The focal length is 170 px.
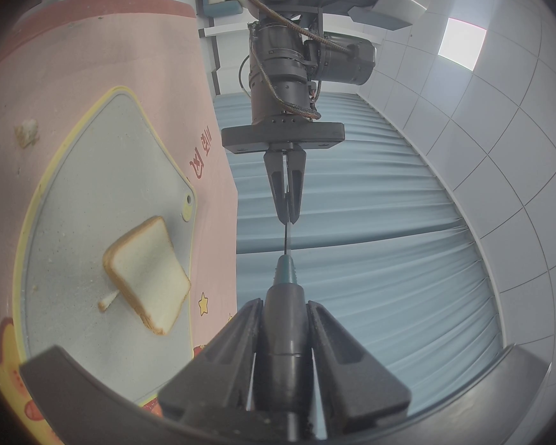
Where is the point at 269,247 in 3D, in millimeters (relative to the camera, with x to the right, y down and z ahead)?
(-53, 158, 1037)

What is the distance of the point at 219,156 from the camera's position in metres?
0.406

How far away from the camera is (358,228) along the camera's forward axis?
1092 mm

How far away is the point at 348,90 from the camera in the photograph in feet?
8.436

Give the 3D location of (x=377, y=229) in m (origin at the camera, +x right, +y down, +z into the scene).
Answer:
(0.725, 0.058, 1.086)

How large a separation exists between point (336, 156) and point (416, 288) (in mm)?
1342

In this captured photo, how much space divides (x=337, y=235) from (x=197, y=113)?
1013 mm

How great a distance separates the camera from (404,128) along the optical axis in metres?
1.799

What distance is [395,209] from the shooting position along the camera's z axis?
1.189 m

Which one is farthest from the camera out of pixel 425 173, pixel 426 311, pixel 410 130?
pixel 410 130

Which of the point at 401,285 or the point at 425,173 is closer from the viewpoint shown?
the point at 401,285

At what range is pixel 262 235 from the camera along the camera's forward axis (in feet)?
3.487

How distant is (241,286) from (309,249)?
0.456 m

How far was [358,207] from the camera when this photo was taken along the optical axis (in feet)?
3.917

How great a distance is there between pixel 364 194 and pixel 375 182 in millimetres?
234

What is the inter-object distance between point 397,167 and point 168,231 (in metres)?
2.026

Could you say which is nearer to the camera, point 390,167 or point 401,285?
point 401,285

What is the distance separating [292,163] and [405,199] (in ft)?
5.213

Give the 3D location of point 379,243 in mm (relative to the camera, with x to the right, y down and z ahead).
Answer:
(693, 145, 1017)

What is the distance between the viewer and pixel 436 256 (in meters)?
0.961

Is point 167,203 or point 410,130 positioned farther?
point 410,130

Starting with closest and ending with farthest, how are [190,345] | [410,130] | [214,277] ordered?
1. [190,345]
2. [214,277]
3. [410,130]

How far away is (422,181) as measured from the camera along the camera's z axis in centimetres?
139.4
